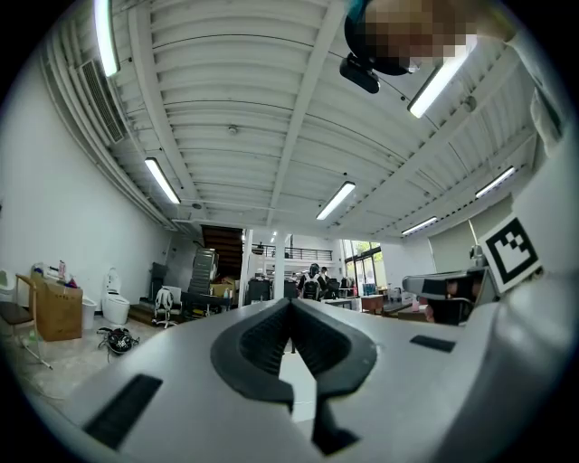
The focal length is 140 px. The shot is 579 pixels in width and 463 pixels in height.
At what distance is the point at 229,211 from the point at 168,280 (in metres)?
3.520

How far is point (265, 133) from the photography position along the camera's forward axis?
5.137ft

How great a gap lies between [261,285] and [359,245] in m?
5.351

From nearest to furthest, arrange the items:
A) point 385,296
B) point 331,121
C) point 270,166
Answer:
point 331,121, point 270,166, point 385,296

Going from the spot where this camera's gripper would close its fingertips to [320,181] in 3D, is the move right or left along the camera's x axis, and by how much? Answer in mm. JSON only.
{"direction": "right", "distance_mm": 613}

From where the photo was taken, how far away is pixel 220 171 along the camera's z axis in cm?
214.4

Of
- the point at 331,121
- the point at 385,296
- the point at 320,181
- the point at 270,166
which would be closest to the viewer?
the point at 331,121

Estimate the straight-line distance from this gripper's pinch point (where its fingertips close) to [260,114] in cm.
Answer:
190.5

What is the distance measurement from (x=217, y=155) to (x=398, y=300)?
735.1 cm

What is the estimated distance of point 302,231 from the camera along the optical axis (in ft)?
13.223

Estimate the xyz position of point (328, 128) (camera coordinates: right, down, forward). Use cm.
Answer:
(53.5, -130.7, 147.9)

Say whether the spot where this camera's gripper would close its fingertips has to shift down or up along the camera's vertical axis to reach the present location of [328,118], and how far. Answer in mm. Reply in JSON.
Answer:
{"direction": "up", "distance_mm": 1412}

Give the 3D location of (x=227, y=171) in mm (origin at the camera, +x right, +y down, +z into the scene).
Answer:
(-1035, -1031, 2164)

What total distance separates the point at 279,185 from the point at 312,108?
1.285 metres

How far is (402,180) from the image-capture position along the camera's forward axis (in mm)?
1916

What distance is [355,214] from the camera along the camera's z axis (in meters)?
3.092

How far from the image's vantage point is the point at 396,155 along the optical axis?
1671 millimetres

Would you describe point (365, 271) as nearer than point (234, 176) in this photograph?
No

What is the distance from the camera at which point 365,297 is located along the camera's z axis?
362.1cm

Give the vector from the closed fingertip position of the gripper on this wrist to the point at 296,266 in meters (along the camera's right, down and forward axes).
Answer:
(0.432, 1.672, 6.321)

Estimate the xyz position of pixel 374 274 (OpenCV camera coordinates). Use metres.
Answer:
(4.141, 2.079, 5.645)

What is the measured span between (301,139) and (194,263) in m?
3.689

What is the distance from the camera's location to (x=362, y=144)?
1.624m

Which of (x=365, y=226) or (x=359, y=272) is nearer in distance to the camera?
(x=365, y=226)

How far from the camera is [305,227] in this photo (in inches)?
160.85

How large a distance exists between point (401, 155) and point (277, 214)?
9.658 ft
